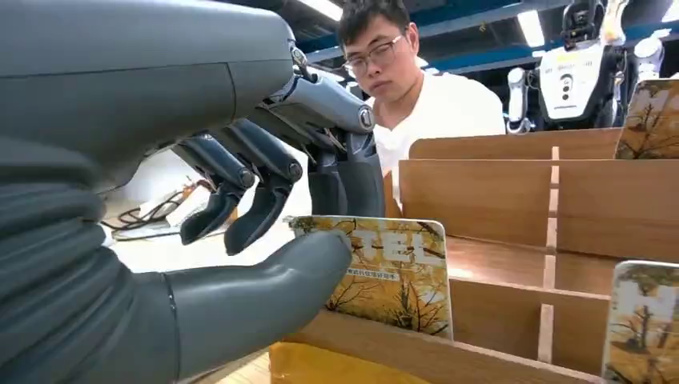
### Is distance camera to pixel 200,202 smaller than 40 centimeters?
No

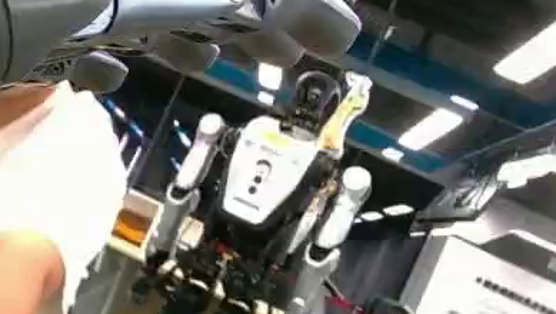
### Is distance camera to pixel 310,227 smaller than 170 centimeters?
No

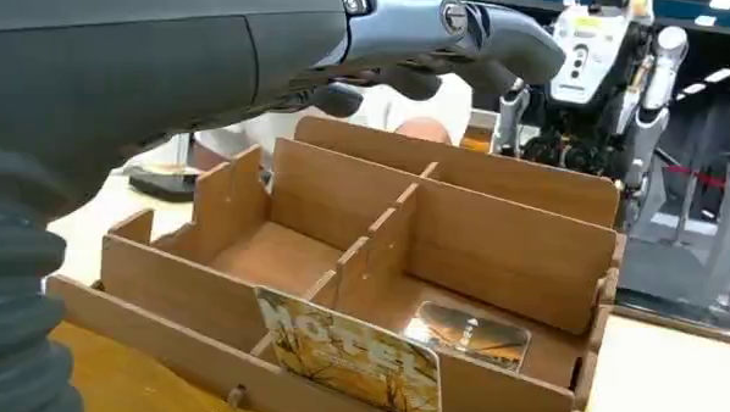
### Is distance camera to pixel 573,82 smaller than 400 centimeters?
Yes

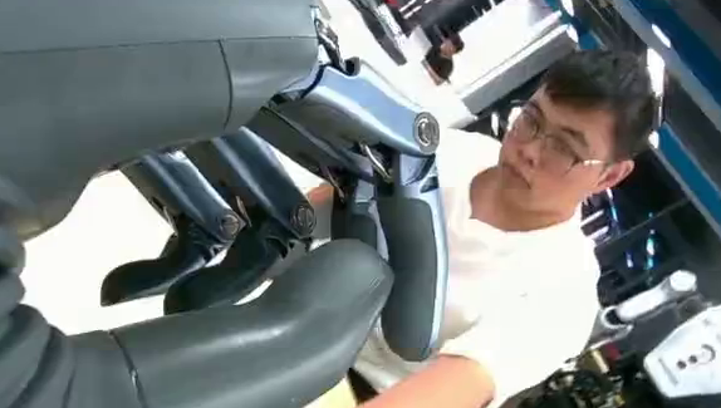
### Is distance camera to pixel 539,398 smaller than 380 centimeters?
Yes

